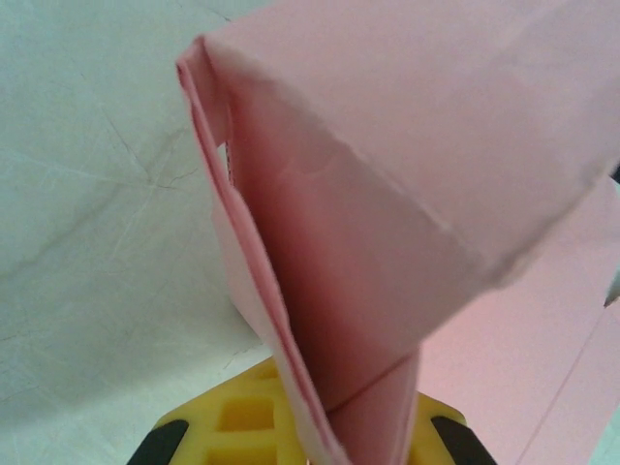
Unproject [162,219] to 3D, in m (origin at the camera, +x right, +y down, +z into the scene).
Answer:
(-0.047, -0.005, 0.127)

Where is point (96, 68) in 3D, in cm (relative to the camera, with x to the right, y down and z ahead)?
(-6.8, -5.4, 12.4)

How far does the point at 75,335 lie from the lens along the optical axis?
4.49 inches

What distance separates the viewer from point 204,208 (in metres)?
0.132

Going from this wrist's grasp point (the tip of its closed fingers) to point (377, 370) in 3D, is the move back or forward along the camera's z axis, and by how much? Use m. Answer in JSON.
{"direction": "back", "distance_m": 0.025}

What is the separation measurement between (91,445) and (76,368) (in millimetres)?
23

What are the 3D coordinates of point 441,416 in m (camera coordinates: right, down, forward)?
(0.023, 0.031, 0.063)

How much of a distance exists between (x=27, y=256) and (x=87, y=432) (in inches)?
2.19

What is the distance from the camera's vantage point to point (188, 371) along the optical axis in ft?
0.410

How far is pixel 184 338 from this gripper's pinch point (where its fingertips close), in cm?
5.2

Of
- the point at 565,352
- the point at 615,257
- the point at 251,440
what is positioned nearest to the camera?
the point at 251,440

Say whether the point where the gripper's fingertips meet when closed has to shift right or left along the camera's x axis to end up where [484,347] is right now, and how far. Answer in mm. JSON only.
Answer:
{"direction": "right", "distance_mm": 81}

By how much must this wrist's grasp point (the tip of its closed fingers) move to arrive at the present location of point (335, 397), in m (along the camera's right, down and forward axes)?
(0.005, -0.005, -0.023)

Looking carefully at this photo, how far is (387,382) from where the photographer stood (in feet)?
0.217

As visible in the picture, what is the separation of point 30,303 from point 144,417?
1.92 inches

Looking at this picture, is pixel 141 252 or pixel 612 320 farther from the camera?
pixel 612 320

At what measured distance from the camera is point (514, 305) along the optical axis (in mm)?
182

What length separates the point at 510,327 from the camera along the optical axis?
0.179m

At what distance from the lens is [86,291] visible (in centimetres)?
11.6

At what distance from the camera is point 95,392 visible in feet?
0.376

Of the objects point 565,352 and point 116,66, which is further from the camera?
point 565,352

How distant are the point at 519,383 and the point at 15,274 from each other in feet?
0.680

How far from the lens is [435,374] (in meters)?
0.160

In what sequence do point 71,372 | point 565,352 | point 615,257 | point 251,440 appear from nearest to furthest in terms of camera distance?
point 251,440, point 71,372, point 565,352, point 615,257

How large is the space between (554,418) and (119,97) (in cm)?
23.8

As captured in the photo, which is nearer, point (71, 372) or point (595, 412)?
point (71, 372)

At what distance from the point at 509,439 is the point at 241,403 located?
0.162 m
